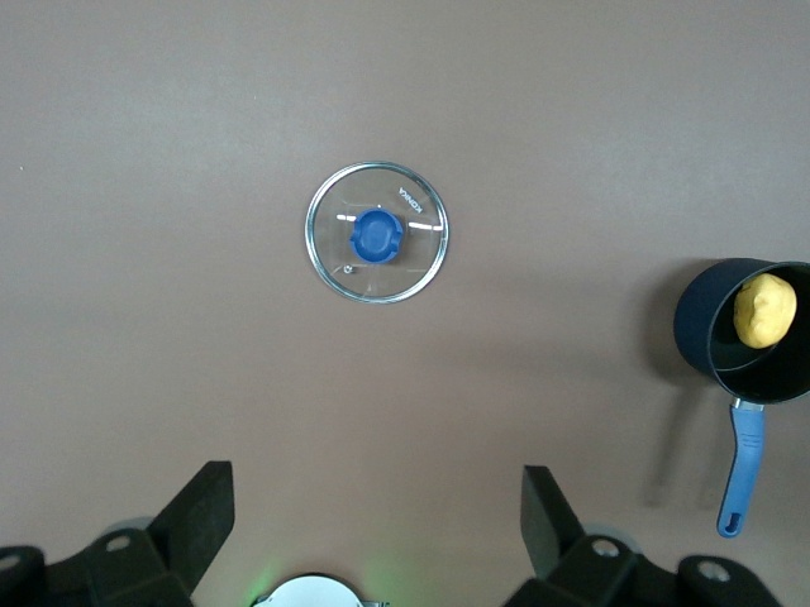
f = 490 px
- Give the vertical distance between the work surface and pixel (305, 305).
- 0 mm
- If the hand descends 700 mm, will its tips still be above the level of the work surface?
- No
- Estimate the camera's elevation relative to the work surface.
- 606 mm
